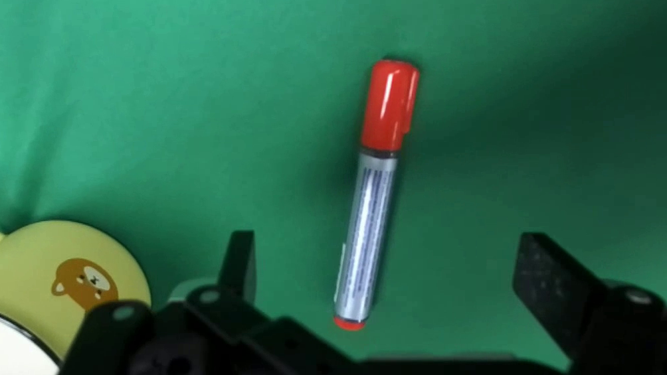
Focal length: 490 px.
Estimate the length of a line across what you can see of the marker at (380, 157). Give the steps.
True size: about 12.9 cm
Opposite edges: (351, 330), (397, 61)
Size in the image = sqrt((397 - 351)^2 + (330 - 61)^2) = 273 px
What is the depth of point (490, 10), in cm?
19.8
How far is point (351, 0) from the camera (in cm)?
20.1
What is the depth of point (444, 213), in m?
0.23
